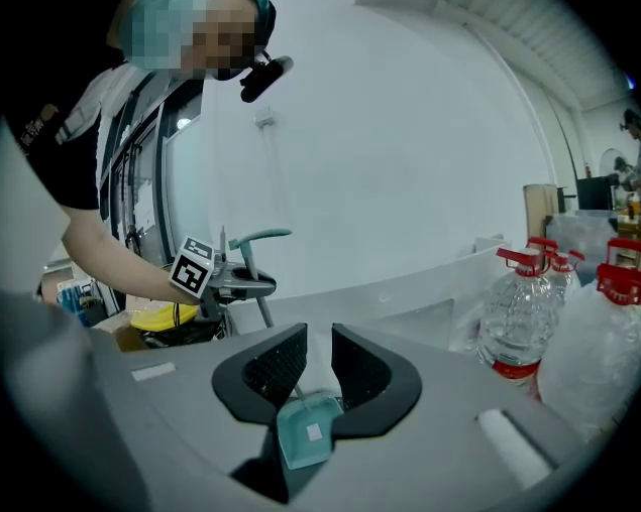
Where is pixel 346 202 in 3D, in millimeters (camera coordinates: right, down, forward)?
(94, -195, 528)

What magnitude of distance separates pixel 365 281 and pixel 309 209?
0.348m

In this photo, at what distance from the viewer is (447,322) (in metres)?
0.385

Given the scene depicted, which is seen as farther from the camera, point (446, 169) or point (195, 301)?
point (446, 169)

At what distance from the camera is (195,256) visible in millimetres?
202

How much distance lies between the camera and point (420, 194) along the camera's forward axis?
486 mm

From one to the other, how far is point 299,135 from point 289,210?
30.3 centimetres

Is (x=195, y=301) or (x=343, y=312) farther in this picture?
(x=343, y=312)

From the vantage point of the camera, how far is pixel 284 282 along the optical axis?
1.996 ft

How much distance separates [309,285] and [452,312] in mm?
516

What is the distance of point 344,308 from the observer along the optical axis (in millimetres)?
419

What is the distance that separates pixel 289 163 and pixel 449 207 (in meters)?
0.650

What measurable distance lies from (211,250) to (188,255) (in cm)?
5.5

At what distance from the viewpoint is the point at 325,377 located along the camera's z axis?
492 mm

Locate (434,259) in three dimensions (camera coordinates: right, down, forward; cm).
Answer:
(45.0, 1.5, 52.0)

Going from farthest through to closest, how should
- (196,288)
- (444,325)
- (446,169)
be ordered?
(446,169) → (444,325) → (196,288)

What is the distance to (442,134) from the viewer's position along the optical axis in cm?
42.1

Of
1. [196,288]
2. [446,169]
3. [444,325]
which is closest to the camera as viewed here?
[196,288]

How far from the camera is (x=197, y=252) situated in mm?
213

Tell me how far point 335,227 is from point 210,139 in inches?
28.73

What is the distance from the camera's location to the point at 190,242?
0.220m

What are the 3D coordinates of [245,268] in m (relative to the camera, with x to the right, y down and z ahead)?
(-0.157, 0.027, 0.302)
